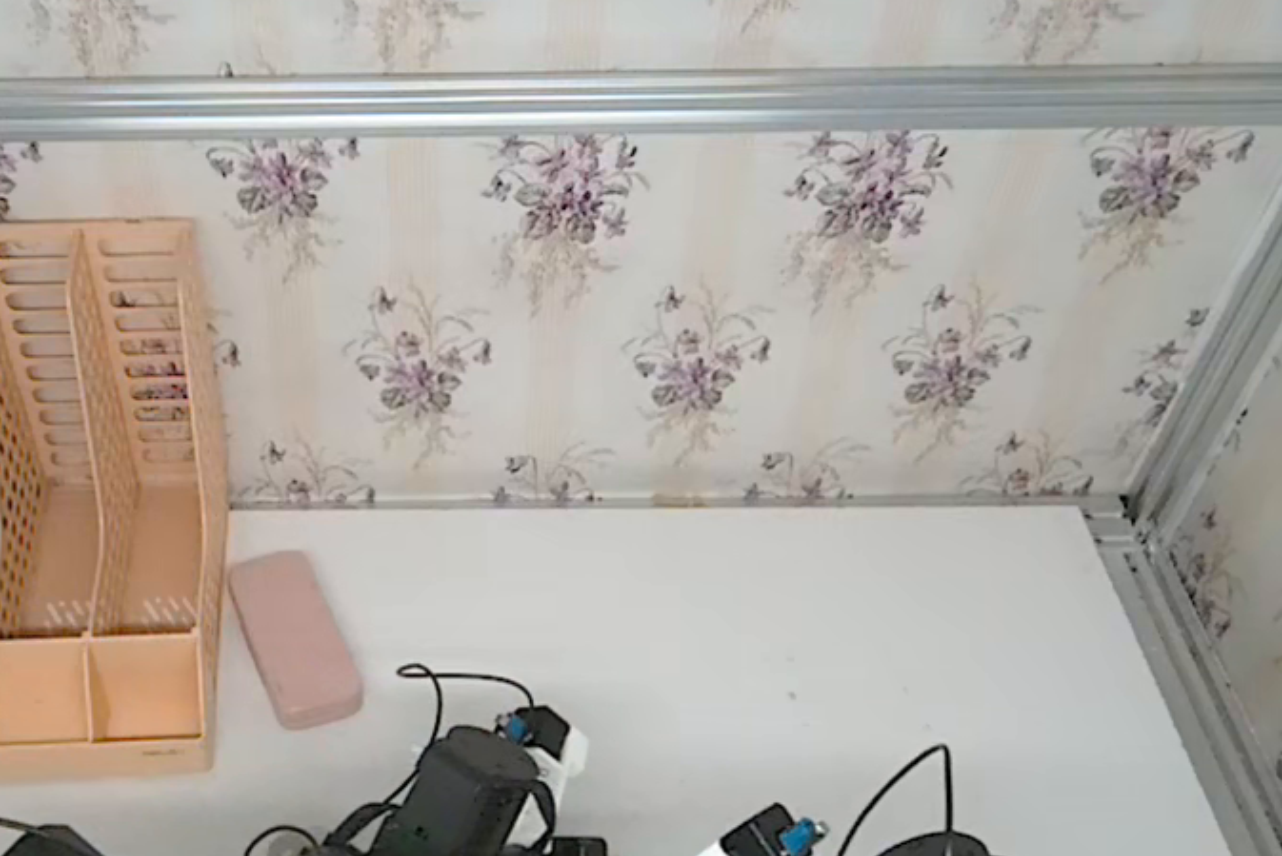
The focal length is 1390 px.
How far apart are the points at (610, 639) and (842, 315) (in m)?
0.327
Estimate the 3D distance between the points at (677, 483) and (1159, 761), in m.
0.456
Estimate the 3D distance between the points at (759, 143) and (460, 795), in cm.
58.4
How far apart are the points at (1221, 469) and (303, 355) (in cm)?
79.7
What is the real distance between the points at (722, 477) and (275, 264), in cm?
44.5
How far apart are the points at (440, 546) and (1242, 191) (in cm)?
67.8
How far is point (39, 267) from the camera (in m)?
1.081
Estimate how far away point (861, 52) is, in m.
0.979
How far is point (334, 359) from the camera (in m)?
1.166
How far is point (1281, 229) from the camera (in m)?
1.058
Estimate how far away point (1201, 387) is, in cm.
117.6
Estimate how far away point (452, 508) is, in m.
1.251
